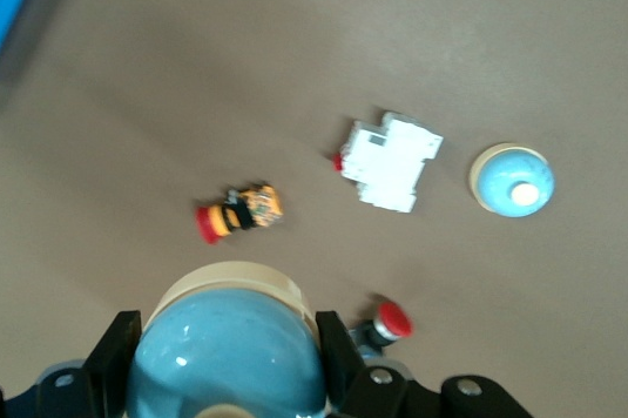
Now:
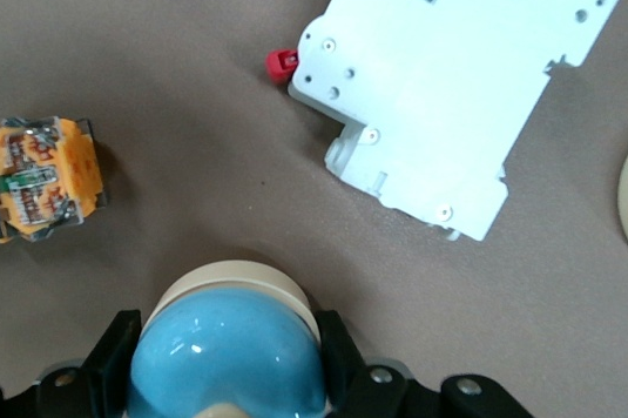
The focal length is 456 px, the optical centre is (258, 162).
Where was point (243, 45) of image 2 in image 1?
[322, 149]
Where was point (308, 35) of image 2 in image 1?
[346, 161]
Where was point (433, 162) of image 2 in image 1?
[389, 192]
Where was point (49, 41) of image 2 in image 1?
[252, 157]
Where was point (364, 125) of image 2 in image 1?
[365, 184]
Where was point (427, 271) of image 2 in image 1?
[400, 217]
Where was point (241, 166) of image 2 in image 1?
[327, 190]
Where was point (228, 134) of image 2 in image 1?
[321, 180]
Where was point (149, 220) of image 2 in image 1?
[296, 212]
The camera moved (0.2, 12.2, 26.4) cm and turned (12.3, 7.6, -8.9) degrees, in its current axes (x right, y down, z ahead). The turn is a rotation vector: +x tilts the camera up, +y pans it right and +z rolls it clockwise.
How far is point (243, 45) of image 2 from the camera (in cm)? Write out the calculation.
In image 1: (322, 149)
Lens distortion: small
Corrected for the turn = (322, 149) rotated by (-12.3, -7.6, 8.9) degrees = (255, 253)
Shift in y = 253 − 45 = 208 px
Pixels from centre = 253 − 162 = 91 px
Depth = (focal length × move down − pixels from centre × move ahead) ÷ shift = (456 × 12.2 − 91 × 26.4) ÷ 208 = (5563.2 − 2402.4) ÷ 208 = 3160.8 ÷ 208 = 15.2 cm
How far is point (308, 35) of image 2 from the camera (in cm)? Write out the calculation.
In image 1: (346, 161)
Lens distortion: small
Corrected for the turn = (346, 161) rotated by (-12.3, -7.6, 8.9) degrees = (277, 269)
Shift in y = 269 − 35 = 234 px
Pixels from centre = 269 − 162 = 107 px
Depth = (focal length × move down − pixels from centre × move ahead) ÷ shift = (456 × 12.2 − 107 × 26.4) ÷ 234 = (5563.2 − 2824.8) ÷ 234 = 2738.4 ÷ 234 = 11.7 cm
